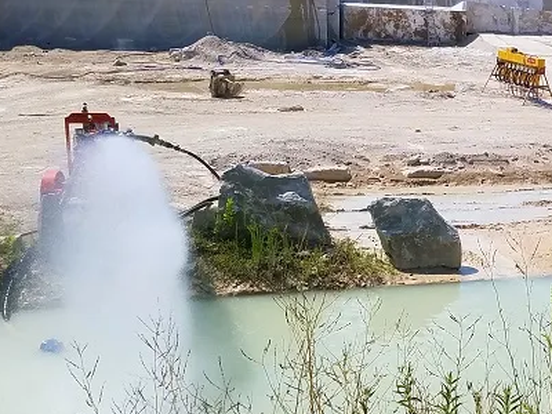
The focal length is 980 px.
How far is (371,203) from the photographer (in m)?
10.0

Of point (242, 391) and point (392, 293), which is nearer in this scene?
point (242, 391)

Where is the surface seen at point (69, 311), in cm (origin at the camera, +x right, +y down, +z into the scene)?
(-161, 81, 806)

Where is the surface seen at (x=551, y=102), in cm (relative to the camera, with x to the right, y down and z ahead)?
(486, -182, 1695)

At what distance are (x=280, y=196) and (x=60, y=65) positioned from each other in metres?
11.2

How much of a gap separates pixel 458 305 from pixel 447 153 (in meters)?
4.93

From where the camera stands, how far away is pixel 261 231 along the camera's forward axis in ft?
28.9

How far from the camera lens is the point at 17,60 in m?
19.3

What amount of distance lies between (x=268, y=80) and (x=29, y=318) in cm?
1094

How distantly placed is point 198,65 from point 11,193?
8.99 metres

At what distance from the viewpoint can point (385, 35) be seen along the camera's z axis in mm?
22266

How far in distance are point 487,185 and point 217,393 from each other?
20.5 feet

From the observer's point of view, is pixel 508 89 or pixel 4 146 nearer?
pixel 4 146

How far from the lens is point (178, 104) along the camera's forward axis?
15741 mm

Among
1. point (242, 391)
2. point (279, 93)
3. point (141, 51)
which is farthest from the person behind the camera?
point (141, 51)

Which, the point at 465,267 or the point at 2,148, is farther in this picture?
the point at 2,148

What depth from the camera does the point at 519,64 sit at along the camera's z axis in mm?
17674

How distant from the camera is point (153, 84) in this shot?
17593 millimetres

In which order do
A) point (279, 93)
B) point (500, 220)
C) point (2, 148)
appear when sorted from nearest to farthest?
point (500, 220) → point (2, 148) → point (279, 93)

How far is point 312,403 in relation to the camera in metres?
4.13

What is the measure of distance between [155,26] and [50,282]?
1377 cm

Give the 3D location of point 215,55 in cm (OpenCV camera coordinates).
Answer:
(-120, -303, 1975)

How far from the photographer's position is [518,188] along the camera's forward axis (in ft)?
38.5
